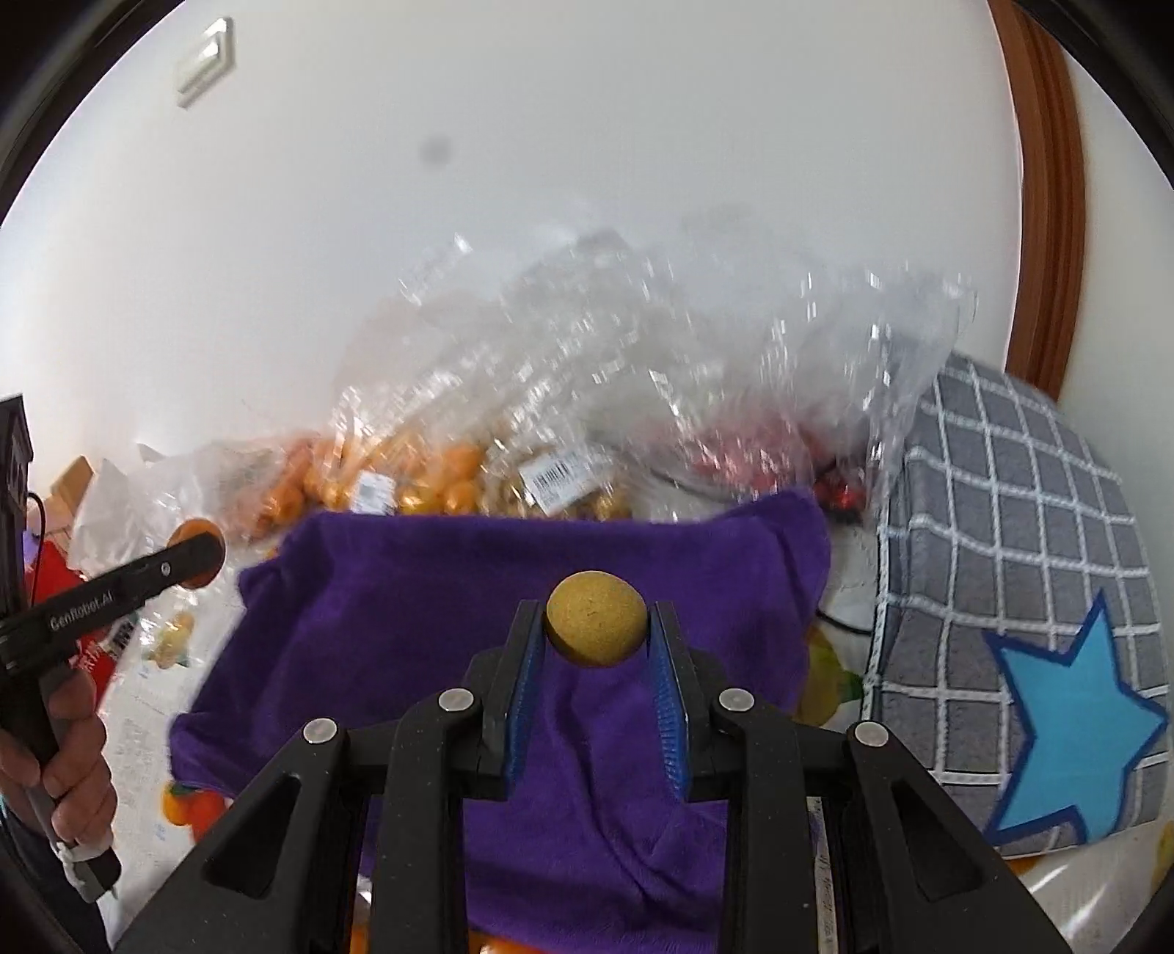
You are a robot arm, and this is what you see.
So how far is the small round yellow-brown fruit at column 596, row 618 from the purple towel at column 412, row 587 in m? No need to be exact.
0.21 m

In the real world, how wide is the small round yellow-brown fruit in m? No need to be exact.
0.03 m

